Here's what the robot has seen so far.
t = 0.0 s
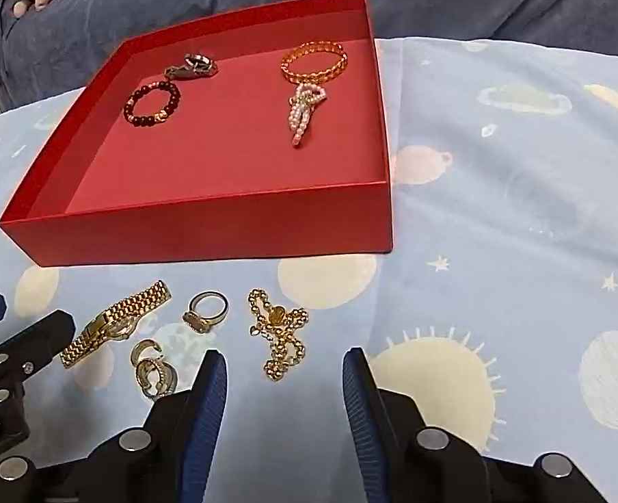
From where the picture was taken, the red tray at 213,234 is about 20.8 centimeters away.
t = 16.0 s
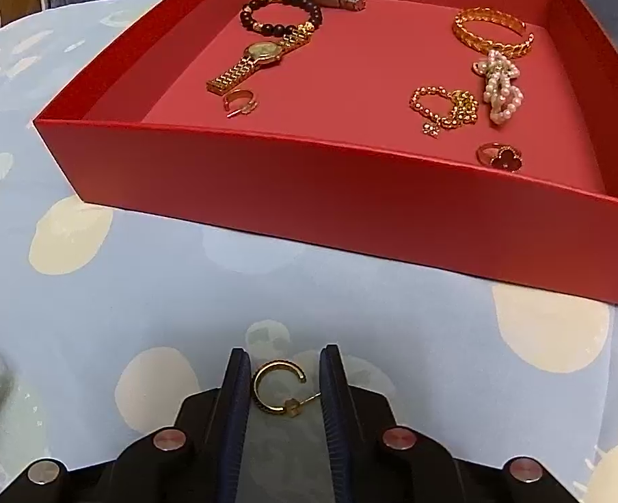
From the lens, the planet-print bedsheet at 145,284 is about 14.8 centimeters away.
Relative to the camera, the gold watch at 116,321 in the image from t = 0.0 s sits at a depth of 21.6 centimeters.
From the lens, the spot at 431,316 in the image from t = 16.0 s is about 13.4 centimeters away.
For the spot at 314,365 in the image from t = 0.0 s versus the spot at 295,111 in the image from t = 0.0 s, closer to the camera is the spot at 314,365 in the image from t = 0.0 s.
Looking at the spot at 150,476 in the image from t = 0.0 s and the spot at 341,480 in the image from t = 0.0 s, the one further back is the spot at 341,480 in the image from t = 0.0 s.
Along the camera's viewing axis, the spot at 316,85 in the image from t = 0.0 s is 31.2 centimeters out.
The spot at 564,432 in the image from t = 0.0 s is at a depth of 14.3 centimeters.
